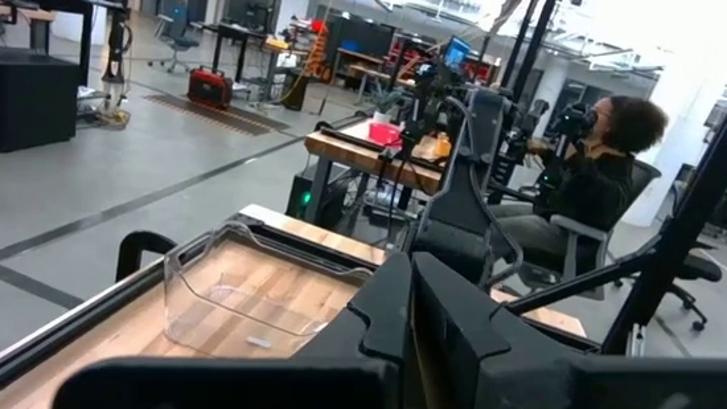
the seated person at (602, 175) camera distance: 177 centimetres
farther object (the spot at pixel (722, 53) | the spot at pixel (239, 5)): the spot at pixel (239, 5)
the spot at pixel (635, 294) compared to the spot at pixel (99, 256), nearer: the spot at pixel (635, 294)
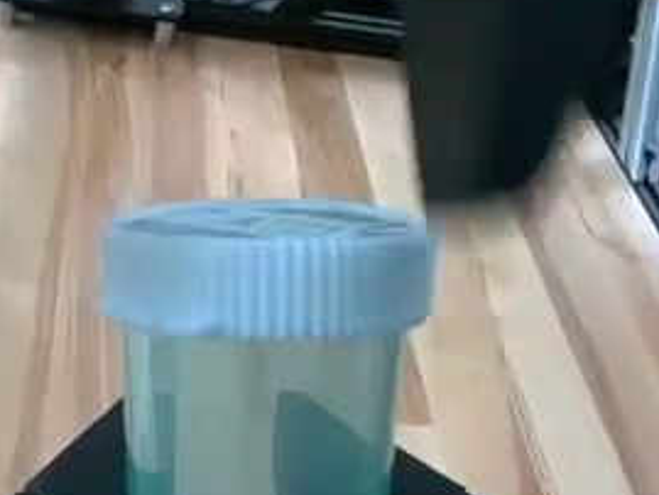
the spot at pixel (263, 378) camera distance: 7 centimetres
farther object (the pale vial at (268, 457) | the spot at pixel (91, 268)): the spot at pixel (91, 268)
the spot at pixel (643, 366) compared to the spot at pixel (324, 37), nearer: the spot at pixel (643, 366)
